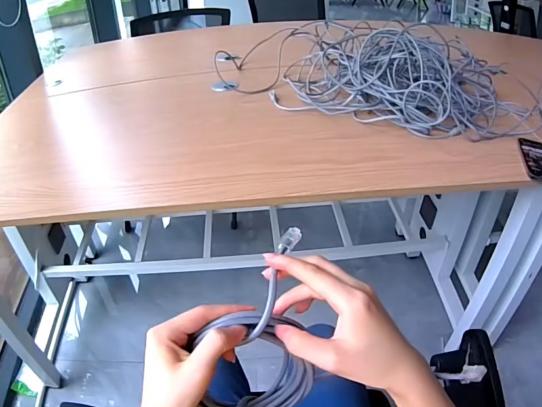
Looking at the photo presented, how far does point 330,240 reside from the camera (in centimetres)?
190.6

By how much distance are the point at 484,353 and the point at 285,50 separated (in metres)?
0.856

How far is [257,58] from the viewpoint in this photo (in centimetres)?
112.4

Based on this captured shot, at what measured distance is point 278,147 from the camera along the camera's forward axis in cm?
75.1

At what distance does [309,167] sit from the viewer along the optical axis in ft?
2.268

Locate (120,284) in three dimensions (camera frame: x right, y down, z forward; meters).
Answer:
(-0.642, 0.349, 1.628)

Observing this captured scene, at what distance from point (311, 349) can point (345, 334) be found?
1.03 inches

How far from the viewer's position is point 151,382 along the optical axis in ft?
0.901

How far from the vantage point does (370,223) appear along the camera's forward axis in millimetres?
2055

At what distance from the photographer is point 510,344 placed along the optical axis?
46.21 inches

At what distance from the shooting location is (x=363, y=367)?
0.270m

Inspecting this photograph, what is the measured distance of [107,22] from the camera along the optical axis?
7.412 feet

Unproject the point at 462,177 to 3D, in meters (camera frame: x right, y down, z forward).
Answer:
(0.347, -0.049, 0.671)

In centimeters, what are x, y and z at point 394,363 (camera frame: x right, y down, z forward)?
(9.2, 11.6, 27.1)

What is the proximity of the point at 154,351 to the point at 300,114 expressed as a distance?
26.16 inches
